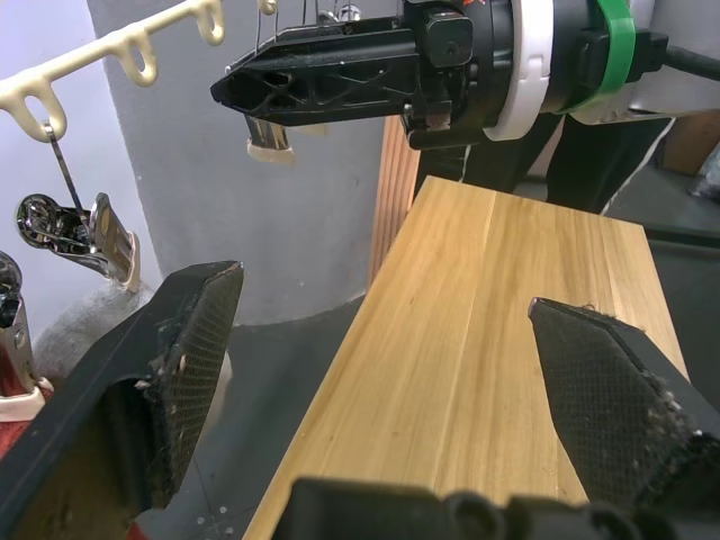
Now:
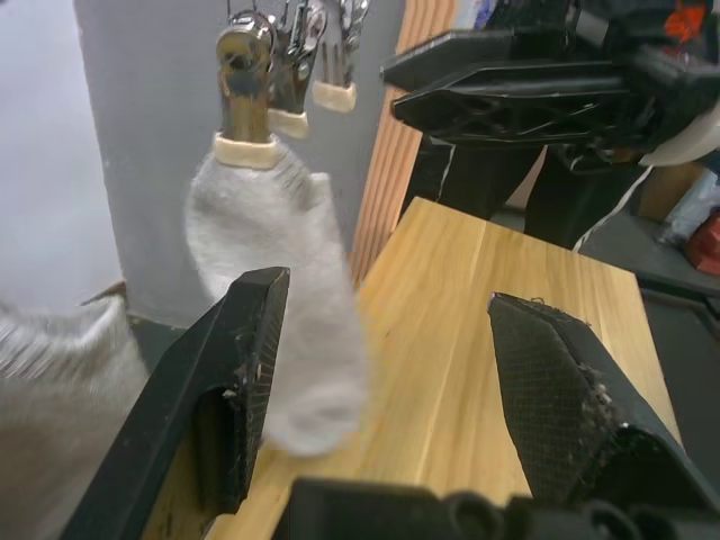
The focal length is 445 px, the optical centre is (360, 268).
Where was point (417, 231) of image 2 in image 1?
[432, 207]
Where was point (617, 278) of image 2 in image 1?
[625, 231]
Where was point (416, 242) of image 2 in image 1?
[432, 217]
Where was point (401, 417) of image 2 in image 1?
[427, 370]
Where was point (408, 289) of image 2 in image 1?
[427, 260]
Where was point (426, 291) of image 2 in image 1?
[444, 261]
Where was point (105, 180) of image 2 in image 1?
[141, 192]
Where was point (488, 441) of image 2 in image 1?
[506, 383]
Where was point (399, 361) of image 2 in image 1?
[423, 323]
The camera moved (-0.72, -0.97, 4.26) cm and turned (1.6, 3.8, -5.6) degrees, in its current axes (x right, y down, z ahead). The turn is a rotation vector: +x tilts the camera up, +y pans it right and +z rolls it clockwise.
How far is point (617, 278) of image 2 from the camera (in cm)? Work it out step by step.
Same point in image 1: (625, 231)
Lens distortion: small
Without the rotation = (625, 231) rotated by (-1.6, -3.8, 5.6) degrees = (588, 268)
Parallax in x = 588 - 617 = -29 px
Pixels from centre = 588 - 360 = 228 px
Depth = (focal length · move right - pixels from centre · move ahead) / parallax = (445 · (-0.72) - 228 · 4.26) / (-29) = (-320.4 - 971.28) / (-29) = -1291.68 / (-29) = 44.5 cm
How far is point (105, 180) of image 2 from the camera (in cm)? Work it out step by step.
Same point in image 1: (141, 192)
Lens distortion: small
Without the rotation = (141, 192) rotated by (-1.6, -3.8, 5.6) degrees = (113, 179)
Parallax in x = 113 - 105 = 8 px, too small to triangulate
Depth ≈ 91.6 cm
